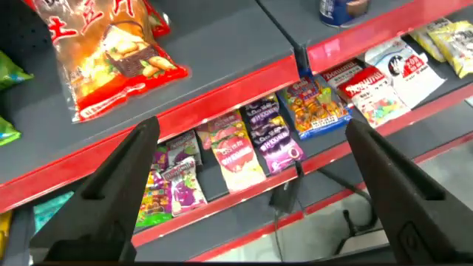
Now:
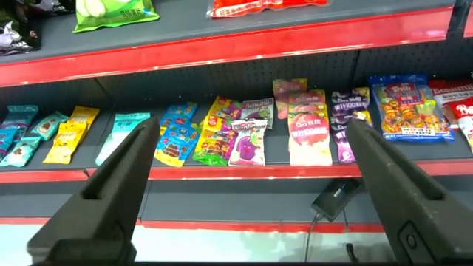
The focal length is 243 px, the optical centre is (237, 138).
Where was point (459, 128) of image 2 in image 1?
[354, 106]
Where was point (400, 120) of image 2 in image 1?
[308, 115]
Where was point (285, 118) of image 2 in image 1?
[210, 149]
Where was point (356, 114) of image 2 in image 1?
[271, 121]
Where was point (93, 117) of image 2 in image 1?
[6, 222]
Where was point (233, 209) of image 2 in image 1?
[201, 240]
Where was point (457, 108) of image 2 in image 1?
[347, 89]
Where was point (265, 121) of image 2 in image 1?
[193, 159]
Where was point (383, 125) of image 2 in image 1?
[296, 125]
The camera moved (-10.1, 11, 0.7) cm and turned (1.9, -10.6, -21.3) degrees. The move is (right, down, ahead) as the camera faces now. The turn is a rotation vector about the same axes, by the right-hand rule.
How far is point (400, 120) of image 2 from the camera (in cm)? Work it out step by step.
Same point in image 1: (308, 115)
Lens distortion: small
With the camera's turn undone = (308, 115) rotated by (-1.9, 10.6, 21.3) degrees = (361, 160)
Disparity in y = 160 − 120 = 40 px
Pixels from centre = 160 − 138 = 22 px
Depth = (focal length × move down − pixels from centre × move ahead) ÷ disparity = (243 × 11 − 22 × 0.7) ÷ 40 = (2673 − 15.4) ÷ 40 = 2657.6 ÷ 40 = 66.4 cm
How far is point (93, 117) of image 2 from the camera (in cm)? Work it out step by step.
Same point in image 1: (6, 222)
Lens distortion: small
With the camera's turn undone = (6, 222) rotated by (-1.9, 10.6, 21.3) degrees = (65, 148)
Disparity in y = 148 − 117 = 31 px
Pixels from centre = 148 − 138 = 10 px
Depth = (focal length × move down − pixels from centre × move ahead) ÷ disparity = (243 × 11 − 10 × 0.7) ÷ 31 = (2673 − 7) ÷ 31 = 2666 ÷ 31 = 86.0 cm
